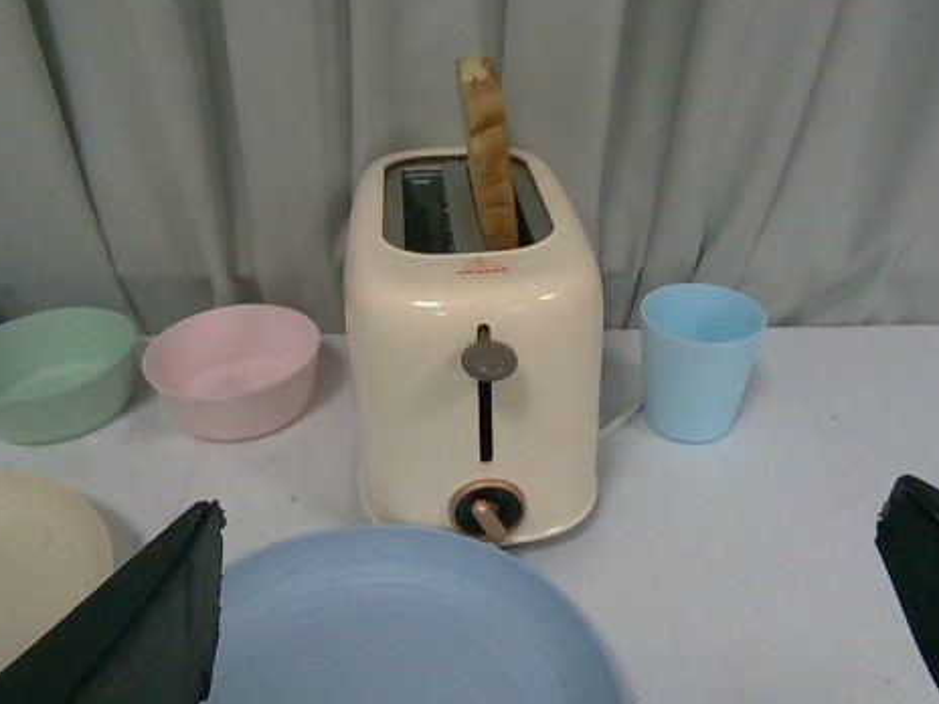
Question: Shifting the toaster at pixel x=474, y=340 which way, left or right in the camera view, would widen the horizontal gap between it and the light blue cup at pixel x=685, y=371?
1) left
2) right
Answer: 1

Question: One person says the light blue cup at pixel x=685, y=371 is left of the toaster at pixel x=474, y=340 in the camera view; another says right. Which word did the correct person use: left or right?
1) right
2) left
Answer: 1

